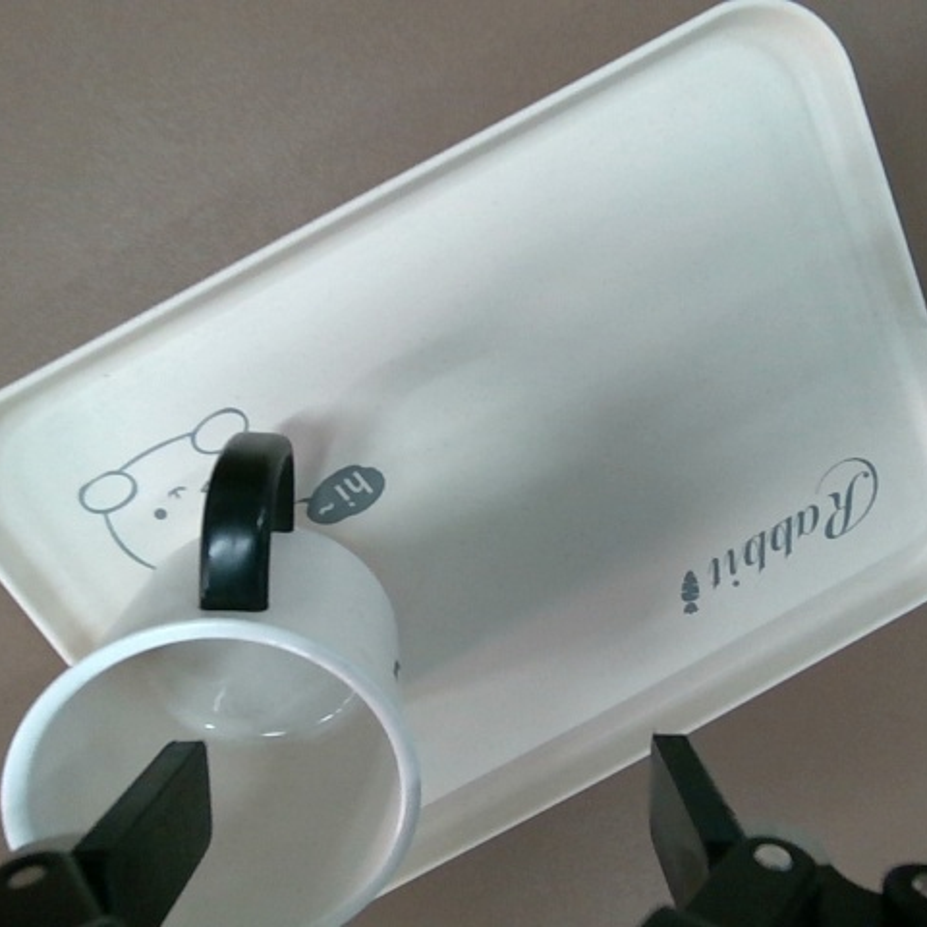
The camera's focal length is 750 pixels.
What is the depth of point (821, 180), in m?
0.244
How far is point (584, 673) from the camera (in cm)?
27.9
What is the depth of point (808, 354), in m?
0.259
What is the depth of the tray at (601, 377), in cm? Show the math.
True size ≈ 22.0 cm
Edge pixels: (354, 202), (646, 747)
Apparent size = sqrt((646 - 354)^2 + (747 - 202)^2) = 618 px
Depth = focal length * true size / apparent size = 750 * 22.0 / 618 = 26.7 cm
